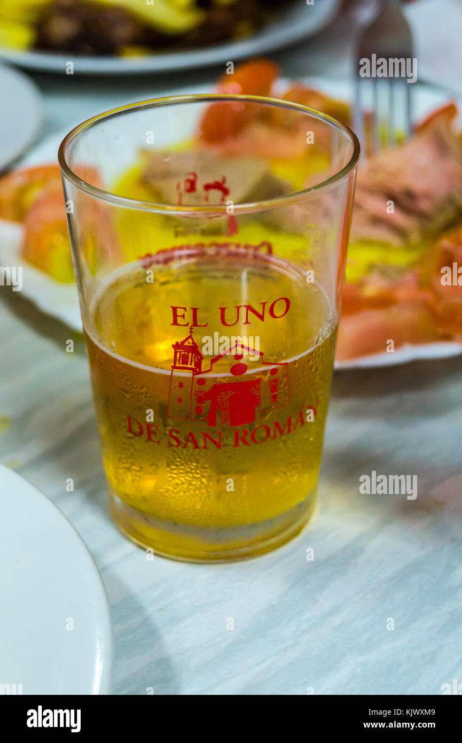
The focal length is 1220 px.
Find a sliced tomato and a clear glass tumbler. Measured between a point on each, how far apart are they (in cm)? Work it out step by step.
Sliced tomato: pixel (48, 234), depth: about 45.0 cm
Clear glass tumbler: pixel (211, 310), depth: about 32.7 cm
Offset in the image plane: about 7.1 cm
Depth offset = 45.0 - 32.7 = 12.3 cm
Distance = sqrt(offset in the image plane^2 + depth offset^2) = sqrt(7.1^2 + 12.3^2) = 14.2 cm
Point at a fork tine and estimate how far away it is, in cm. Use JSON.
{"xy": [359, 115], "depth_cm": 55.3}
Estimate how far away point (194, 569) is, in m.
0.357
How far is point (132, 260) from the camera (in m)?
0.359
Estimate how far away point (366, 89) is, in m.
0.573
